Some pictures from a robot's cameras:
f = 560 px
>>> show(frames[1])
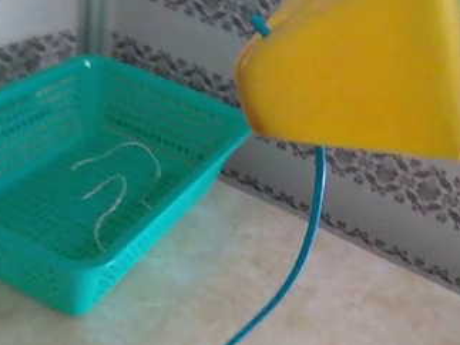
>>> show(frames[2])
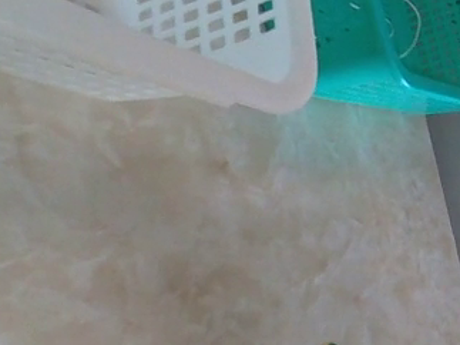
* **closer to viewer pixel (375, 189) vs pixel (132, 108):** Pixel (132, 108).
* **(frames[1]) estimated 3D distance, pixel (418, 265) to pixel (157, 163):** 15.1 inches.
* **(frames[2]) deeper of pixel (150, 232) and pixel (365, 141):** Pixel (365, 141).
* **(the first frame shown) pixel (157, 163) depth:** 29.4 inches.
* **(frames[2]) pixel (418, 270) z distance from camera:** 21.0 inches.
